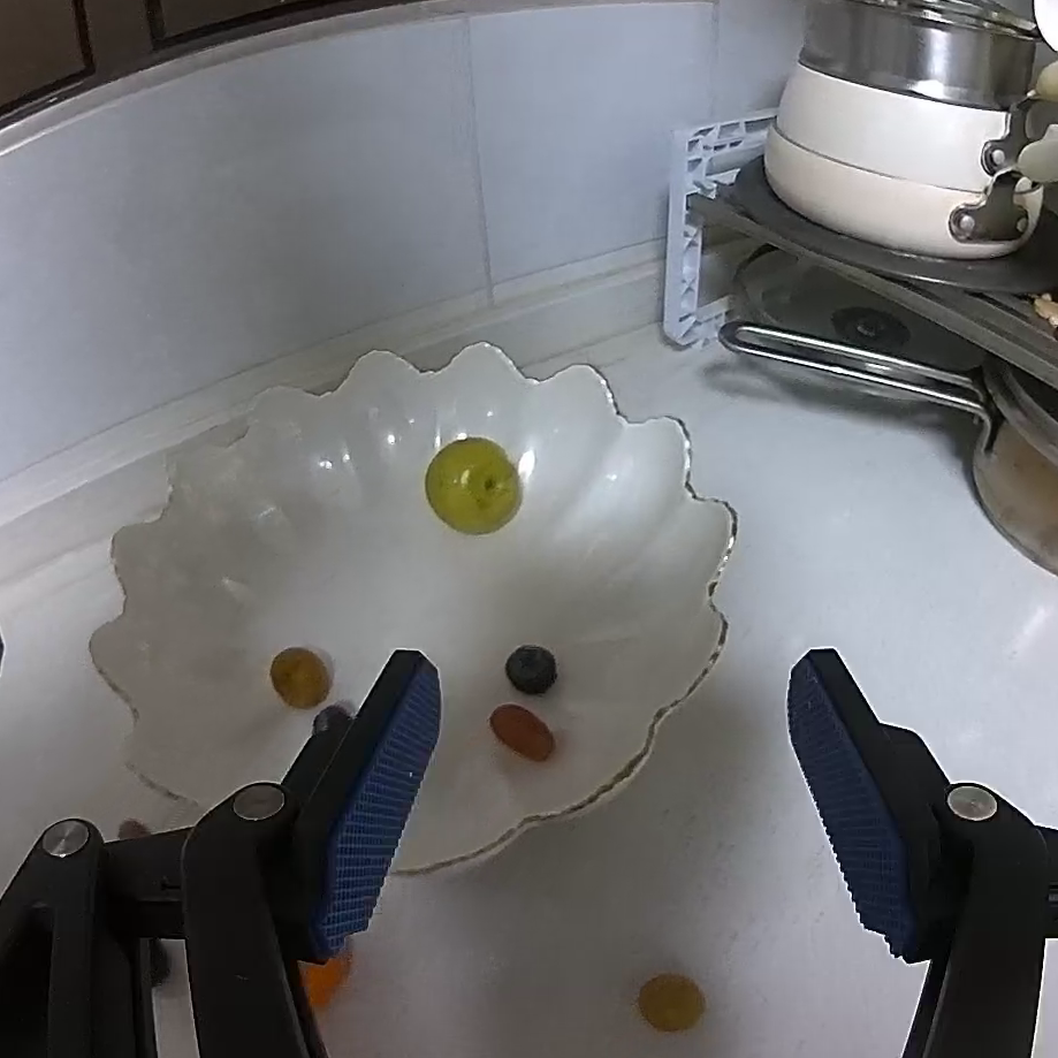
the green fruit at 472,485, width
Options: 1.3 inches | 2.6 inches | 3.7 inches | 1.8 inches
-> 1.8 inches
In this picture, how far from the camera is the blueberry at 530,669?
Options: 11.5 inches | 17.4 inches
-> 11.5 inches
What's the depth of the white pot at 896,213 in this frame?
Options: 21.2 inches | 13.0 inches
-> 13.0 inches
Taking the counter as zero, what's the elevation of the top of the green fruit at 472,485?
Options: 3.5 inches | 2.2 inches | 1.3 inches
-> 2.2 inches
